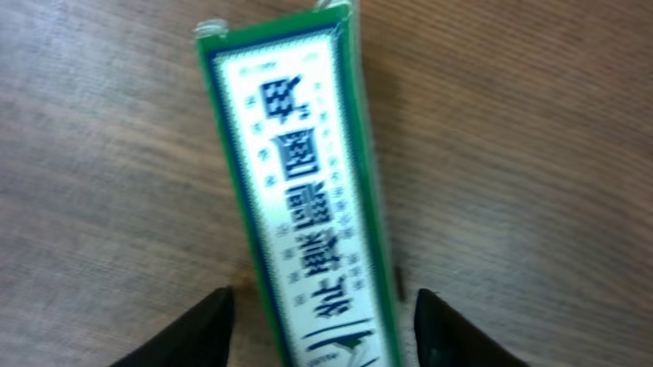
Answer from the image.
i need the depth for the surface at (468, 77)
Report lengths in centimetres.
The camera is 9.8 cm from the surface at (468, 77).
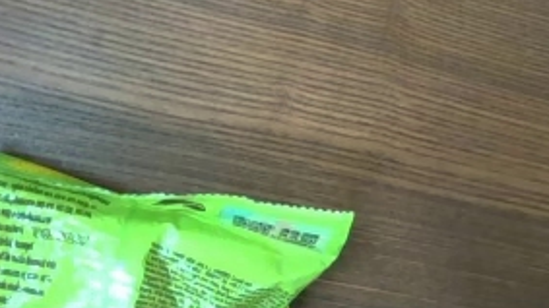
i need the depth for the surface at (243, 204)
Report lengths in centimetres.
The camera is 22.4 cm from the surface at (243, 204).
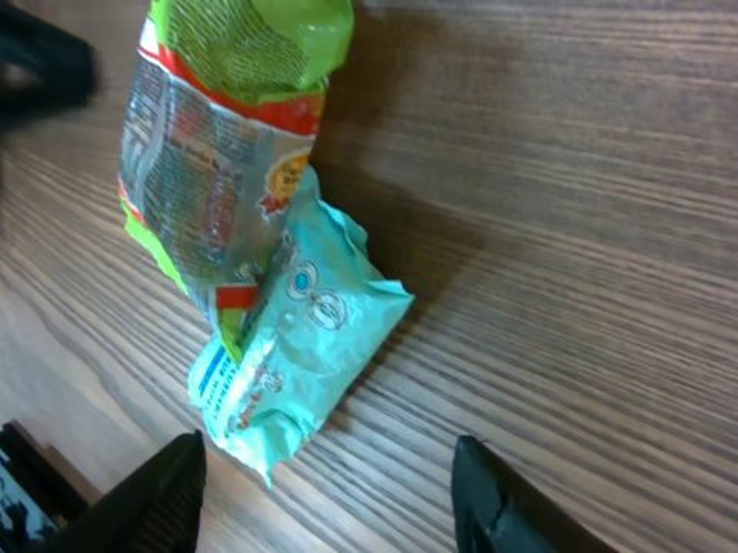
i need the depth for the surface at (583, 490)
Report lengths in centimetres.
The camera is 16.7 cm from the surface at (583, 490).
